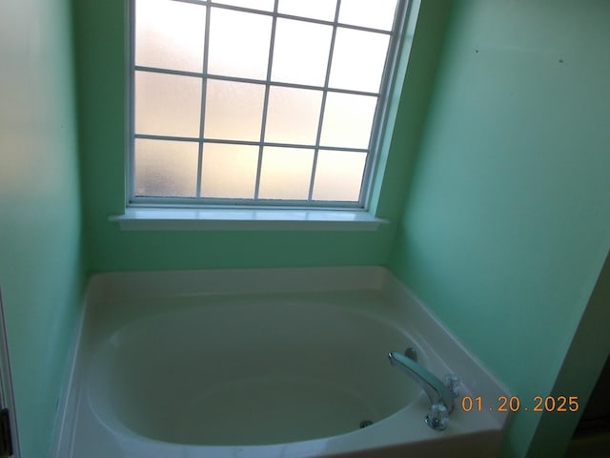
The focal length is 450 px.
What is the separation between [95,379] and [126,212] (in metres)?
0.61

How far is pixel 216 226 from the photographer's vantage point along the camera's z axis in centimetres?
176

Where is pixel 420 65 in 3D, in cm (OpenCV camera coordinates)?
(46, -65, 177)

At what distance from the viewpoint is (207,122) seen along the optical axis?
1723 mm

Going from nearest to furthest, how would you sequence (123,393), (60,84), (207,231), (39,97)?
(39,97)
(60,84)
(123,393)
(207,231)

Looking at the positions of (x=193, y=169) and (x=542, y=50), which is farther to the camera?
(x=193, y=169)

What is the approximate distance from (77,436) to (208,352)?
0.72 meters

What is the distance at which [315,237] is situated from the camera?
1925 mm

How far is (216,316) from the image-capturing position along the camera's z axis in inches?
71.6

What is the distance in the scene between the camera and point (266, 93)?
1.75 meters

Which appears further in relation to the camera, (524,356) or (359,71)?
(359,71)

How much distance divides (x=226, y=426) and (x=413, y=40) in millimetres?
1657

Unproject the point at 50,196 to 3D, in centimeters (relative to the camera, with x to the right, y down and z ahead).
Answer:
(-59, -8, 104)

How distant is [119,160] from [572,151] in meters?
1.42

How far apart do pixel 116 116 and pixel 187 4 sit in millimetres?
466

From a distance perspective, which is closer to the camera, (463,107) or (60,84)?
(60,84)

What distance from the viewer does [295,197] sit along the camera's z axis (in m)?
1.96

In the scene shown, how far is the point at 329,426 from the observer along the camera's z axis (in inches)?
70.1

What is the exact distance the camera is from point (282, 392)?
1.89 m

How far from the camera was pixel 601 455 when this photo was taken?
151 centimetres

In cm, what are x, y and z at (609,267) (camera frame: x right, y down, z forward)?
(73, 9, 107)

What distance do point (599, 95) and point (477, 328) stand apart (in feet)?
2.57

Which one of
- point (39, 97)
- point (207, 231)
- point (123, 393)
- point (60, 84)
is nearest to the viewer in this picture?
point (39, 97)
